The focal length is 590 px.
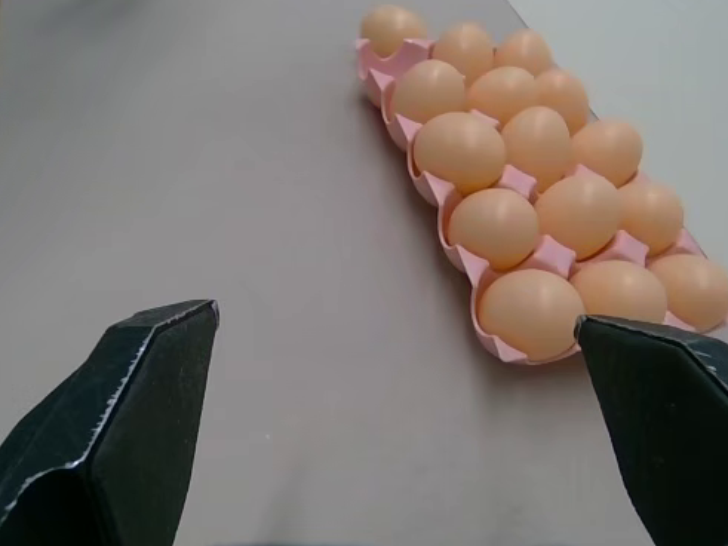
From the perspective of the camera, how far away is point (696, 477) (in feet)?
0.232

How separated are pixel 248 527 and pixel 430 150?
0.185 m

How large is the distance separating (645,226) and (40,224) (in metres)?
0.287

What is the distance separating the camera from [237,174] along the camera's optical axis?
1.005ft

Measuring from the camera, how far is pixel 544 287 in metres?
0.241

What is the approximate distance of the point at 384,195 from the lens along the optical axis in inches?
12.63

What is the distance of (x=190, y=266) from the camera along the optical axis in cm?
26.3

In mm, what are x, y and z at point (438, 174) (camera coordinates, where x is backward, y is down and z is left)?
(-283, -47, -35)

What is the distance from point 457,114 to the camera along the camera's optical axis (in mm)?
292

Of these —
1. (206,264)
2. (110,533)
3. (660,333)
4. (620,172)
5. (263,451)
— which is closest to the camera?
(110,533)

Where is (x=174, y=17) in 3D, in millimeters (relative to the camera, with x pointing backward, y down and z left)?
(-395, -172, 128)

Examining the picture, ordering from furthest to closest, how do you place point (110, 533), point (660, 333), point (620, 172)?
1. point (620, 172)
2. point (660, 333)
3. point (110, 533)

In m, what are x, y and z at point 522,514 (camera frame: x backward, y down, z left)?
(-0.216, 0.090, -0.059)

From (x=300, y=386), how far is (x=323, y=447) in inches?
1.06

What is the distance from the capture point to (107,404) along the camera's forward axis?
0.206ft

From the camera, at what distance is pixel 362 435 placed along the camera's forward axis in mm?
225

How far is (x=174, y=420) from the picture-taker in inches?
3.10

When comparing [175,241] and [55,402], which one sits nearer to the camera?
[55,402]

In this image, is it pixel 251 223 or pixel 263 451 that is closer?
pixel 263 451

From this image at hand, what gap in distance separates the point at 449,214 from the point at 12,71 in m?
0.256

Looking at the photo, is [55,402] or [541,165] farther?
[541,165]

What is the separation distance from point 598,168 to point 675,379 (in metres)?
0.271

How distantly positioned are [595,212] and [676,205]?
5.1 cm
